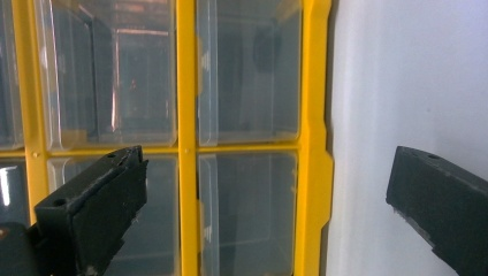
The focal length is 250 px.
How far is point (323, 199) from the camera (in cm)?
20.1
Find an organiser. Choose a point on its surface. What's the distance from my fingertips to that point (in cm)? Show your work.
Where the fingertips would meet: pixel (265, 154), depth ≈ 11.4 cm
Organiser: pixel (248, 181), depth ≈ 19.6 cm
Forward = object depth − fingertip depth = 19.6 − 11.4 = 8.2 cm
Right of the fingertips ≈ -0.6 cm
Down from the fingertips ≈ 2.6 cm
Straight-line distance = √(forward² + right² + down²) = √(8.2² + (-0.6)² + 2.6²) = 8.6 cm
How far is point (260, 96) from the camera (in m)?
0.191
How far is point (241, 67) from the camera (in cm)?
18.4
